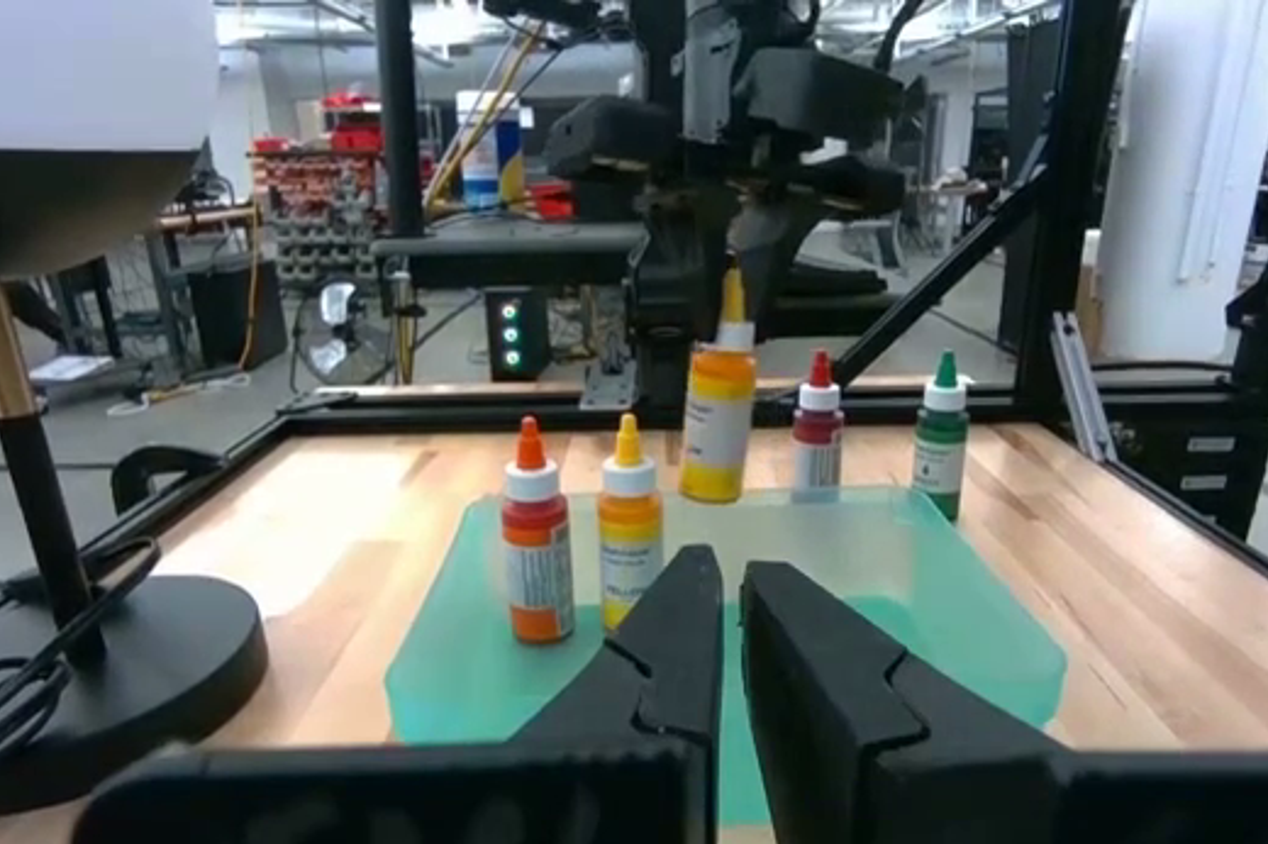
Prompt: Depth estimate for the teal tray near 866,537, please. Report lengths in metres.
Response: 0.501 metres from the camera.

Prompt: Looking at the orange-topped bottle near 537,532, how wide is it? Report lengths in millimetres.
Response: I'd estimate 35 millimetres.

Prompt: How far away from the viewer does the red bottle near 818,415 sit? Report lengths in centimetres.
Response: Roughly 56.0 centimetres from the viewpoint.

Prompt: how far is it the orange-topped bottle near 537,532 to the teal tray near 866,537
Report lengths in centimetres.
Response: ~21.1 centimetres

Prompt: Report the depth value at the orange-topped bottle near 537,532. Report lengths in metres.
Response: The depth is 0.423 metres.

